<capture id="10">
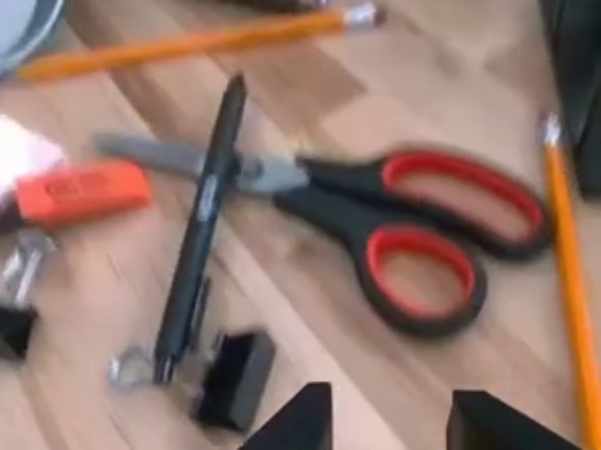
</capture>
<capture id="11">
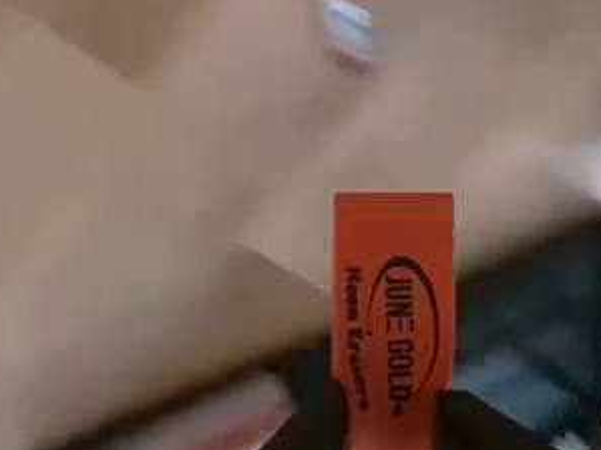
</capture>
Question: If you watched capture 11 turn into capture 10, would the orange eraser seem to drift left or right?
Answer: left

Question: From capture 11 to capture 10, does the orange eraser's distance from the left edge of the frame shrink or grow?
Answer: shrink

